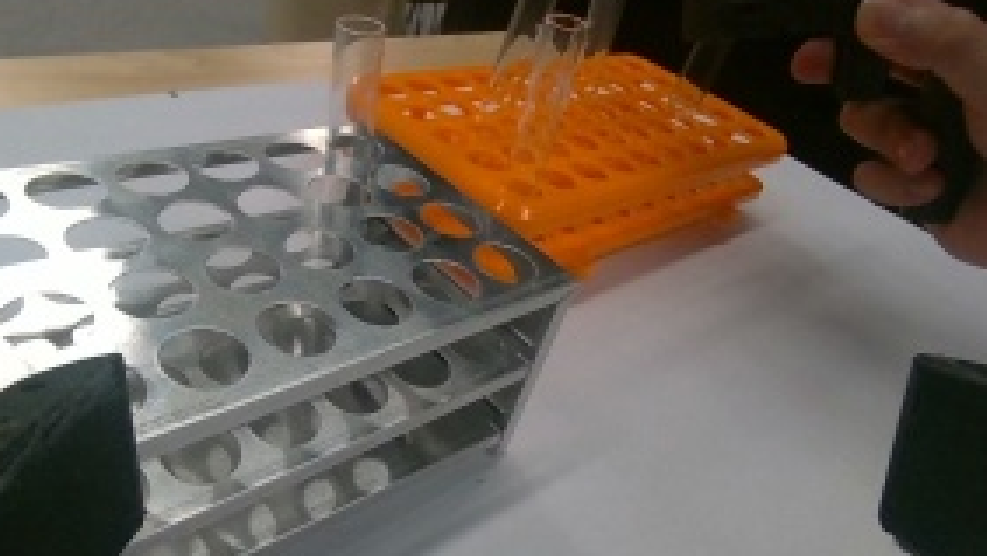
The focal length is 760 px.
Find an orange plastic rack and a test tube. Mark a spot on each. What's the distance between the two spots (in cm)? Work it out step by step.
Orange plastic rack: at (656, 155), depth ≈ 36.9 cm
Test tube: at (362, 29), depth ≈ 22.8 cm
Offset across the image ≈ 13.1 cm
Depth offset = 36.9 − 22.8 = 14.1 cm
Straight-line distance = √(offset across the image² + depth offset²) = √(13.1² + 14.1²) = 19.2 cm
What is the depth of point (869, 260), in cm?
45.2
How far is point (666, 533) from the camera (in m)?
0.254
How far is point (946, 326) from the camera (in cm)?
41.1
